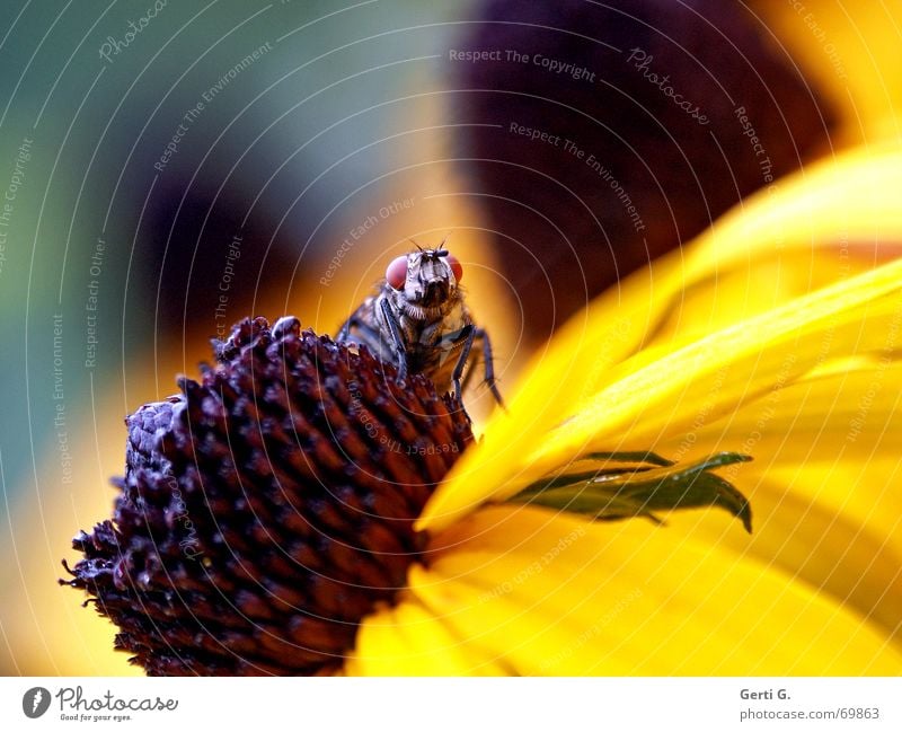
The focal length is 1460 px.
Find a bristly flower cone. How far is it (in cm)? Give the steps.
Position in the image: (270, 506)
Endpoints: (124, 649), (425, 378)
Apparent size = √((425 − 124)² + (649 − 378)²) = 405 px
Real size ≈ 1.5 cm
Distance = focal length × real size ÷ apparent size = 1460 × 1.5 ÷ 405 = 5.4 cm
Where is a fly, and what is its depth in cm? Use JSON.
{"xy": [422, 323], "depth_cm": 6.3}
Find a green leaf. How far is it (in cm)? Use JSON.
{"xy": [642, 488], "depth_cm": 5.6}
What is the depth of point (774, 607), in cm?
5.8
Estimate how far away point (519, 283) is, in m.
0.072
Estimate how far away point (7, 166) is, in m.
0.064
